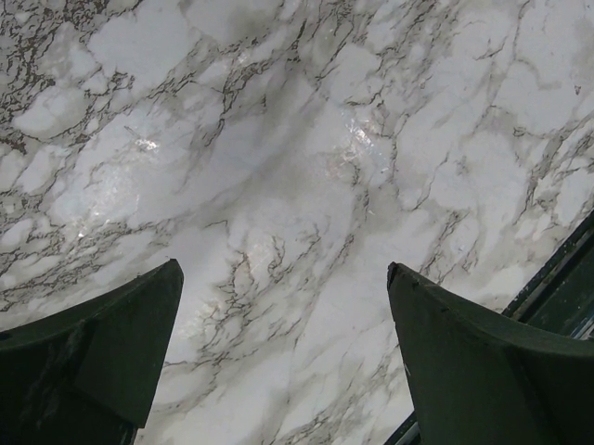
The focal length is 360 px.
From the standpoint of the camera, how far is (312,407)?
0.302 meters

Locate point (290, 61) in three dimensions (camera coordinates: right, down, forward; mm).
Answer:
(-6, -109, 238)

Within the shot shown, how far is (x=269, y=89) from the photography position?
0.781ft

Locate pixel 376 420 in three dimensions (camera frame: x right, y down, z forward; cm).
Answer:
(6.9, 17.5, 32.5)

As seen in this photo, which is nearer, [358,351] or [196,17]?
[196,17]

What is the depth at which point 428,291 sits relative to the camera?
0.110 m

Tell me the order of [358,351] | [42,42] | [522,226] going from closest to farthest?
[42,42] → [358,351] → [522,226]

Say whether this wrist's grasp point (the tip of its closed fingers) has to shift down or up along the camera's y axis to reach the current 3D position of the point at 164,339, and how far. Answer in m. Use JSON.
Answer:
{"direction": "down", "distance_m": 0.022}

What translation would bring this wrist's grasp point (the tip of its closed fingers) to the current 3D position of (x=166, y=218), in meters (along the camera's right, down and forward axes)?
(-0.080, -0.024, 0.087)

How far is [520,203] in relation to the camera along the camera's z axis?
0.320 meters

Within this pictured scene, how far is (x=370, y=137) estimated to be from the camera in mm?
266

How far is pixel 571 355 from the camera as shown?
0.181 feet

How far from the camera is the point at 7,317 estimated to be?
22.2cm

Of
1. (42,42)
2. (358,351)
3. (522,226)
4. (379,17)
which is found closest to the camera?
(42,42)

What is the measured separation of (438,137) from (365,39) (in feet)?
0.305

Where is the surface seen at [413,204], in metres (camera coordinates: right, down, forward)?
(0.091, -0.018, 0.288)

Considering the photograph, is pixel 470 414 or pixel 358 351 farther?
pixel 358 351

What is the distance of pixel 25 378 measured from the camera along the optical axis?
6.5 cm

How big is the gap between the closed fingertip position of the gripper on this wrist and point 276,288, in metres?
0.124

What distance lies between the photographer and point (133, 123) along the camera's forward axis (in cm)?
21.9

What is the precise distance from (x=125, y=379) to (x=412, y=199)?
9.45 inches

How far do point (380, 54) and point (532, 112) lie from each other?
150 millimetres

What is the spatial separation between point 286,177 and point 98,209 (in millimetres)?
121

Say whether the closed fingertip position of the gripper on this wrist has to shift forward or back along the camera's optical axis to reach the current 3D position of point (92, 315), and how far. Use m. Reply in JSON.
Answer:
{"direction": "back", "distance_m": 0.058}

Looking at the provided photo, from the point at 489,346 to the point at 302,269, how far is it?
0.204 metres

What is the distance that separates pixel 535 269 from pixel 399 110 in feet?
0.693
